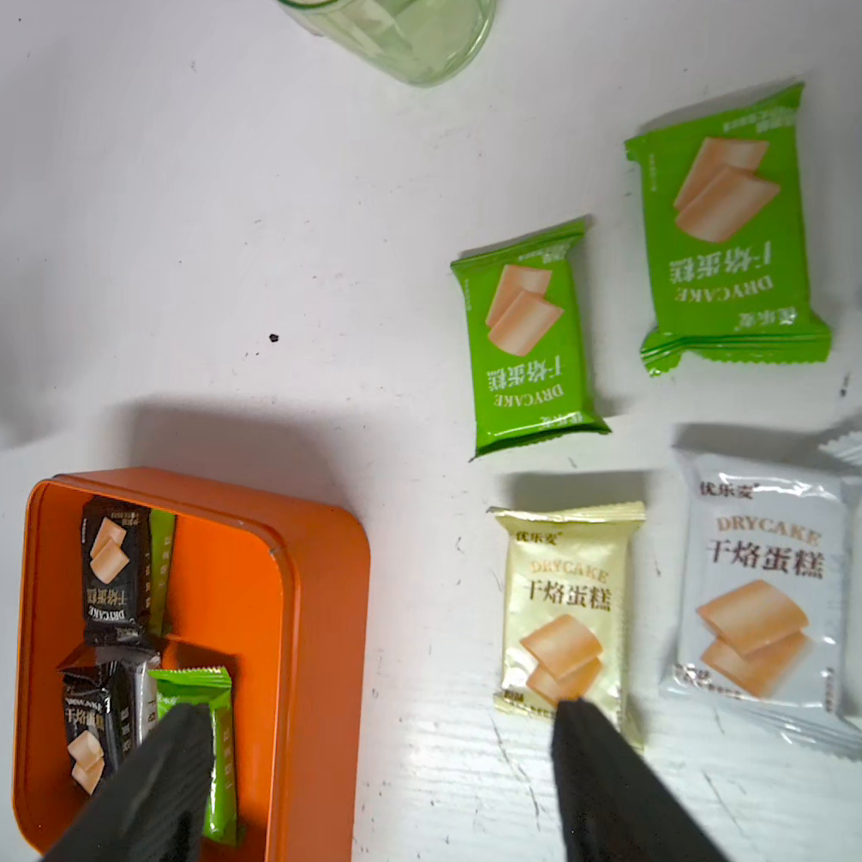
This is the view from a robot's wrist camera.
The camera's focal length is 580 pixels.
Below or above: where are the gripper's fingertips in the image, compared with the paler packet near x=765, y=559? In the image, the gripper's fingertips are below the paler packet near x=765, y=559.
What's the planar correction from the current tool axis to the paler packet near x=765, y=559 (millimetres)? To center the paler packet near x=765, y=559 on the tool axis, the gripper moves 120 millimetres right and 33 millimetres down.
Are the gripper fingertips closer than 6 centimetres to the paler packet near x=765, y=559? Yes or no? no
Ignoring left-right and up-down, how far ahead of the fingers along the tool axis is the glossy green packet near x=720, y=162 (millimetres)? Close to 139 millimetres.
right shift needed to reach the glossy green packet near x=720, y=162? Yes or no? yes
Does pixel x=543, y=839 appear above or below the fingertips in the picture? Pixel x=543, y=839 appears below the fingertips in the picture.
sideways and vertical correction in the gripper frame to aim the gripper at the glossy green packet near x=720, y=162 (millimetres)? It's 111 millimetres right and 69 millimetres up in the gripper's frame.
